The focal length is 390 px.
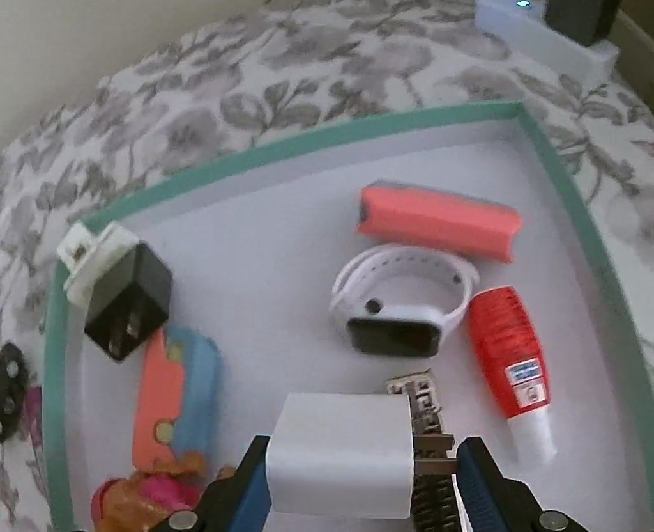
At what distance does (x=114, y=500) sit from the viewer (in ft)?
0.433

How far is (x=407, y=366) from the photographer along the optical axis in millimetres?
166

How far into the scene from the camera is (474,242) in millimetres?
155

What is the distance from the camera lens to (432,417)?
0.139 m

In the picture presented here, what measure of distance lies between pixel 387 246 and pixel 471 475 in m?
0.107

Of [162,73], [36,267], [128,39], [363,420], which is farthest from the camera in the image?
[128,39]

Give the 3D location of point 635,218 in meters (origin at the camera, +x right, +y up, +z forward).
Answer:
(0.174, 0.037, 0.175)

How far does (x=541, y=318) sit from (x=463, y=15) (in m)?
0.287

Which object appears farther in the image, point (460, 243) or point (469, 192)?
point (469, 192)

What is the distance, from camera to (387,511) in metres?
0.092

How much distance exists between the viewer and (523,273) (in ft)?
0.570

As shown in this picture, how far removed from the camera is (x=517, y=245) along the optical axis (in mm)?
181

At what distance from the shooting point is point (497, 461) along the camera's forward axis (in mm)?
139

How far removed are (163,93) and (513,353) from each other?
1.155ft

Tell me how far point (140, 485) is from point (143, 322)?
0.074 metres

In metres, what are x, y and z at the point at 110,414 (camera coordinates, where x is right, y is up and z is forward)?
(-0.127, -0.078, 0.190)

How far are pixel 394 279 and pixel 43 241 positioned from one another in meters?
0.298

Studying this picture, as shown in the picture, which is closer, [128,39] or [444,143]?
[444,143]

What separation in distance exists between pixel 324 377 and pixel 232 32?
1.170 ft

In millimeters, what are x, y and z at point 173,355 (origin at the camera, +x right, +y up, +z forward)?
(-72, -39, 171)

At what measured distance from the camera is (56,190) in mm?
307

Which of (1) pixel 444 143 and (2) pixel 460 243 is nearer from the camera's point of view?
(2) pixel 460 243

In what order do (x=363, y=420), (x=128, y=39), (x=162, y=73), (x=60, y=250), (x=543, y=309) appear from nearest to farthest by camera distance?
(x=363, y=420) → (x=543, y=309) → (x=60, y=250) → (x=162, y=73) → (x=128, y=39)
